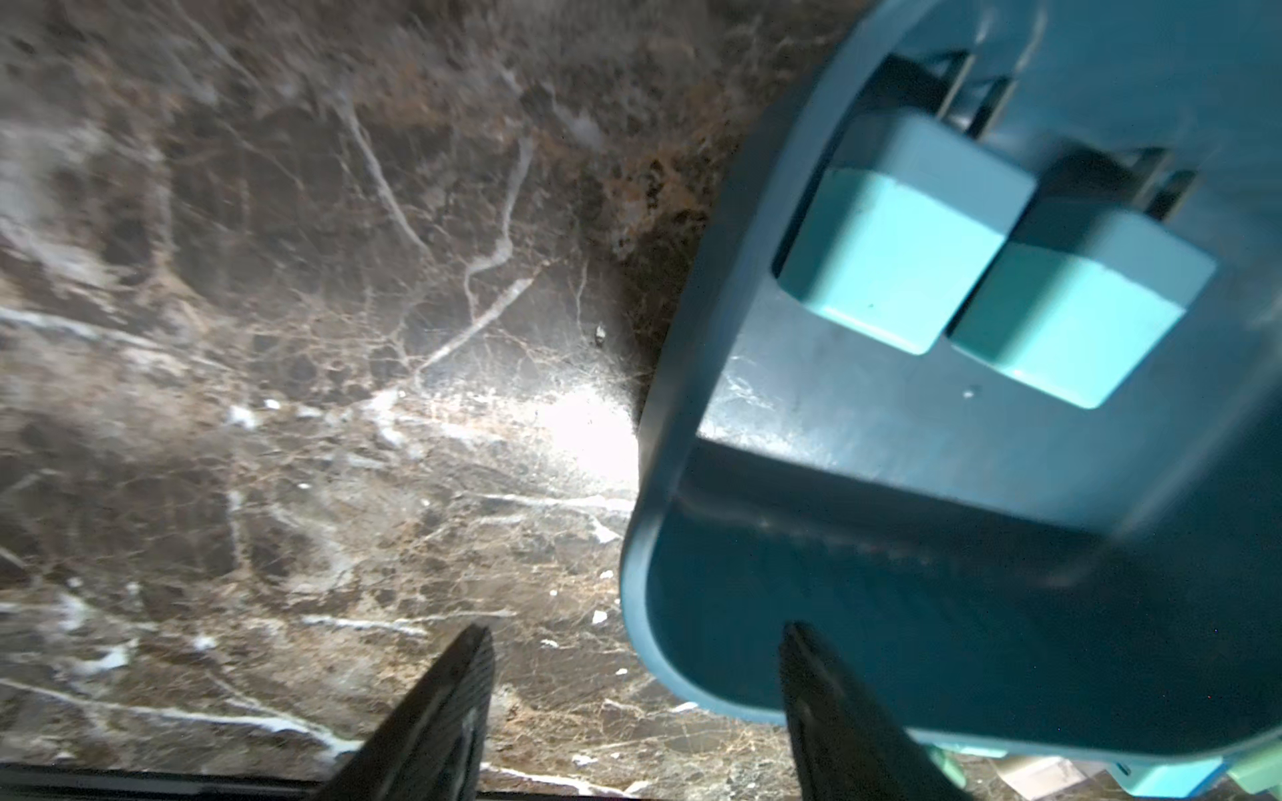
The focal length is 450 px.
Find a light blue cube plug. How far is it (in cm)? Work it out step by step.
Pixel: (919, 201)
Edges: (820, 183), (979, 277)
Span in pixels = √((979 − 820)² + (277 − 183)²) = 185 px
Physical span ≈ 4.5 cm
Depth = focal length × physical span ÷ span in pixels = 450 × 4.5 ÷ 185 = 10.9 cm
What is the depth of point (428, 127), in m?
0.11
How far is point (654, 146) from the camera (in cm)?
11.8
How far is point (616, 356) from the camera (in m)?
0.14
